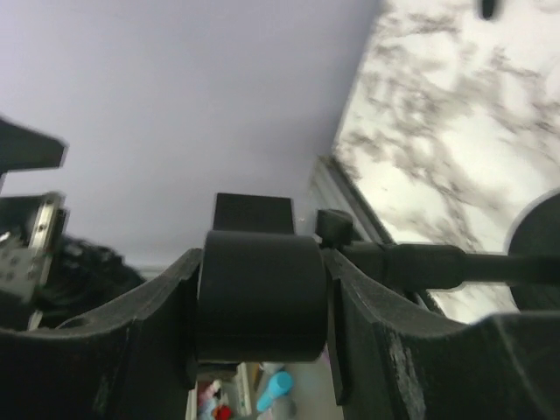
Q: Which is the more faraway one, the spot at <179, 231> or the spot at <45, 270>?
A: The spot at <179, 231> lies farther out.
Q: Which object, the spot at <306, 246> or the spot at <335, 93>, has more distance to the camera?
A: The spot at <335, 93> is further away.
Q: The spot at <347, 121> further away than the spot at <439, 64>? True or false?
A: True.
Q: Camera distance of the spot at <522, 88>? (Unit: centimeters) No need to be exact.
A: Close to 27 cm.
